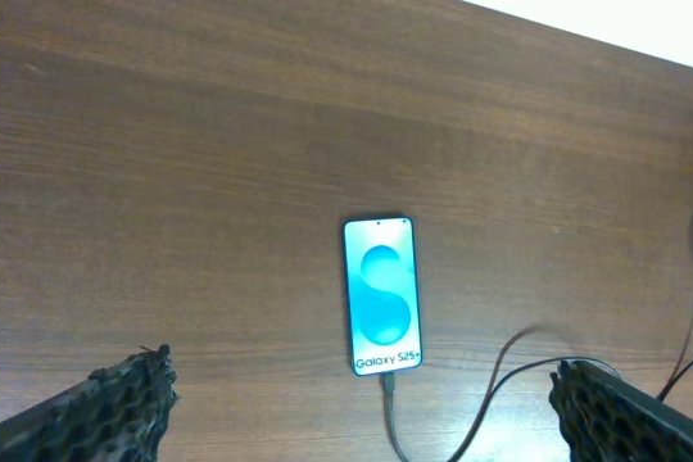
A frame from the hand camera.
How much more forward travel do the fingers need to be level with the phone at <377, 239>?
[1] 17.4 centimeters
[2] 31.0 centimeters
[2] 31.0 centimeters
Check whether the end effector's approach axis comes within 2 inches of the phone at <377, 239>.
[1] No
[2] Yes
[1] No
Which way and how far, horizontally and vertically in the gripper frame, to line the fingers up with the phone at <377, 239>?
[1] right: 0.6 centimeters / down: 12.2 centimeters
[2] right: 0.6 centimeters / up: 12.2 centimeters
[1] right: 0.6 centimeters / down: 12.2 centimeters
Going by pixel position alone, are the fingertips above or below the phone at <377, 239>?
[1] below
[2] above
[1] below
